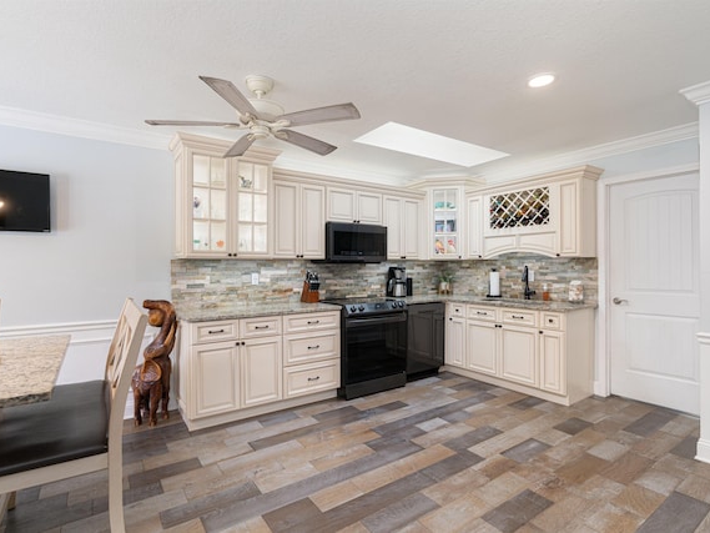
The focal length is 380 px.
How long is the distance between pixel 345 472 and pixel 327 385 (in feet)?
4.12

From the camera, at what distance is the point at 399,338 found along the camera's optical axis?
4060mm

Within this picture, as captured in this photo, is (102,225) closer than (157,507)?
No

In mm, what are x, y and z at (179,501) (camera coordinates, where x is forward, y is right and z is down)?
(2088, -990, 1319)

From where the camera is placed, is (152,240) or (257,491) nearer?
(257,491)

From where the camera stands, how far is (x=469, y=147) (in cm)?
439

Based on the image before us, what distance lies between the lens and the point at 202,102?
271 cm

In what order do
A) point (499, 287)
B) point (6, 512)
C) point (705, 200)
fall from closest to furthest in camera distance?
1. point (6, 512)
2. point (705, 200)
3. point (499, 287)

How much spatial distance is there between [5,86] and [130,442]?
2.61m

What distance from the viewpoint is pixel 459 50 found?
2.10 metres

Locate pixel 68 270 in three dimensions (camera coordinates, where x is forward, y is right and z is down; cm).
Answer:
(301, -234, 3)

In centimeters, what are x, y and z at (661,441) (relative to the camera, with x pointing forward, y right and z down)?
(286, 229, 130)

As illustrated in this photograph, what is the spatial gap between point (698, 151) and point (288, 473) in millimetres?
4159

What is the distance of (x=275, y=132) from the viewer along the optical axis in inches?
93.6

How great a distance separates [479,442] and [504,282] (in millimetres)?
2329

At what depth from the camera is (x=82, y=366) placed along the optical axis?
307cm

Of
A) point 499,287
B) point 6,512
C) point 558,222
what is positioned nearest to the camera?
point 6,512

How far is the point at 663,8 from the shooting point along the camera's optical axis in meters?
1.79

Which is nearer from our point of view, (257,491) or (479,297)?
(257,491)

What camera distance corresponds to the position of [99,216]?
3133mm

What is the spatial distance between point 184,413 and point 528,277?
3828 mm

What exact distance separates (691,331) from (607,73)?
247cm

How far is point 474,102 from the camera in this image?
2.77 metres
